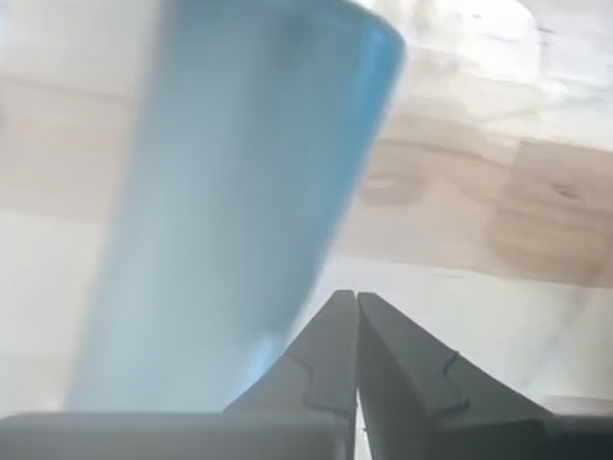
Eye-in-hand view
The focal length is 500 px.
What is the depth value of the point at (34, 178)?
13.2 centimeters
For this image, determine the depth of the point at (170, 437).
3.5 centimeters
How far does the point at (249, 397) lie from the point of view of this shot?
6.3 centimeters
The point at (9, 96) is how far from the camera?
12.4 centimeters
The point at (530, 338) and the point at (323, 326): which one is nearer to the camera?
the point at (323, 326)
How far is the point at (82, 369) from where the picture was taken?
15.1 centimeters
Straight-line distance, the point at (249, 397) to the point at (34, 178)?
10.0 centimeters
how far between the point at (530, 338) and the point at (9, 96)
17.2 centimeters
